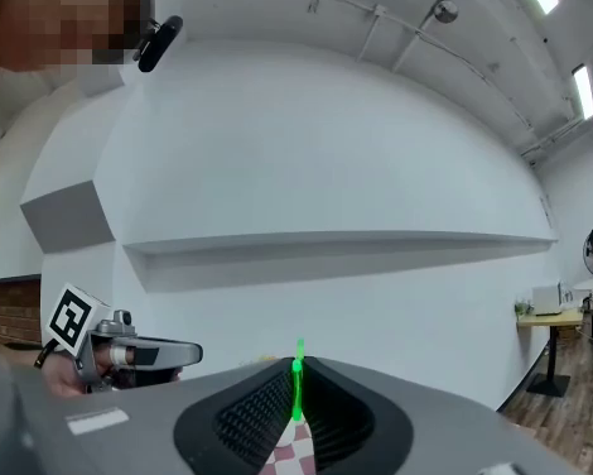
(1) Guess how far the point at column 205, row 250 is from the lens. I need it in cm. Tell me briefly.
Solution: 71.6 centimeters.
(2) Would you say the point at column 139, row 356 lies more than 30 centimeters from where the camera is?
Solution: nope
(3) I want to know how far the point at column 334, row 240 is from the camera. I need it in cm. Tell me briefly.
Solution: It's about 80.7 centimeters away.
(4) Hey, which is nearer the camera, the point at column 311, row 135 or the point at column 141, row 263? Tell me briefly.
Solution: The point at column 141, row 263 sits closer.
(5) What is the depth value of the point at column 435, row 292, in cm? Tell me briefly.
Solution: Looks like 87.0 centimeters.
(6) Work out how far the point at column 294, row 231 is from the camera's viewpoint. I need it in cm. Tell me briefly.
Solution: I'd say 64.4 centimeters.
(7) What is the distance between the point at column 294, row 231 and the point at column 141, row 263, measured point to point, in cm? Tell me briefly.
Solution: I'd say 60.8 centimeters.
